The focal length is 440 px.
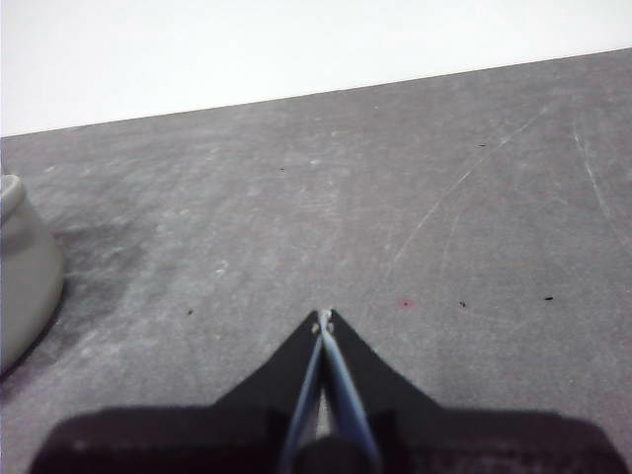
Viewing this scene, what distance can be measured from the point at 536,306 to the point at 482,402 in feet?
0.267

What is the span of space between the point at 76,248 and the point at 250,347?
9.89 inches

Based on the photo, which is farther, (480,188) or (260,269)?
(480,188)

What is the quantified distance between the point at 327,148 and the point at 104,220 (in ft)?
0.868

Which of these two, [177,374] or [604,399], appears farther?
[177,374]

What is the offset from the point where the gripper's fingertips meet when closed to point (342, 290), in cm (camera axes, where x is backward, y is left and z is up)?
(-18.9, -1.3, -1.4)

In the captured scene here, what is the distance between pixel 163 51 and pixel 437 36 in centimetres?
44.3

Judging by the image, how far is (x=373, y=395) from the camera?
0.082 meters

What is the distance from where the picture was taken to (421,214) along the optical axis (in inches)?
15.29

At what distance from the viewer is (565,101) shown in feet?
1.783

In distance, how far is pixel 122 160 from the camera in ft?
2.070

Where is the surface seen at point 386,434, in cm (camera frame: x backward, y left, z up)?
(-6.2, -0.9, -2.8)

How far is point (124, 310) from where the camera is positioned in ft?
1.138

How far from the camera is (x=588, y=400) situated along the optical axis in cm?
22.4

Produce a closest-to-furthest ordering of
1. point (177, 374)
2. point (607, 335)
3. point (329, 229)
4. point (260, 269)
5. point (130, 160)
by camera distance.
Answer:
point (607, 335) → point (177, 374) → point (260, 269) → point (329, 229) → point (130, 160)

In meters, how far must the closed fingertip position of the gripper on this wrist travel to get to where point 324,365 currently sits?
0.021

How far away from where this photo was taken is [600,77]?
59.2 cm

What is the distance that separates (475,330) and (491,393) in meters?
0.044

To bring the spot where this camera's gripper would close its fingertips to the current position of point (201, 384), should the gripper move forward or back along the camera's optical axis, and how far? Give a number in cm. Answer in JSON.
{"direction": "forward", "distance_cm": 14.0}

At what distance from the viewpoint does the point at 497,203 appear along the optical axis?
0.382 meters

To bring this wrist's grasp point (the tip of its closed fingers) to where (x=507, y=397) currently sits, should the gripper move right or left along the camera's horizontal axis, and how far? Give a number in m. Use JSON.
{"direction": "right", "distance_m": 0.095}

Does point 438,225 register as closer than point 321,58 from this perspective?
Yes

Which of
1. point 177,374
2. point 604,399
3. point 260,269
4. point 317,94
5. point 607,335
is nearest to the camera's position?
point 604,399

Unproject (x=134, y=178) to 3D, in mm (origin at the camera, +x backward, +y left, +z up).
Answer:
(-567, 240, 73)

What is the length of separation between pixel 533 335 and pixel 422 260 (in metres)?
0.097

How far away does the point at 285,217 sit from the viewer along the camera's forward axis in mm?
423

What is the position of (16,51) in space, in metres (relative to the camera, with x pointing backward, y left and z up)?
(-0.754, 0.522, 0.313)
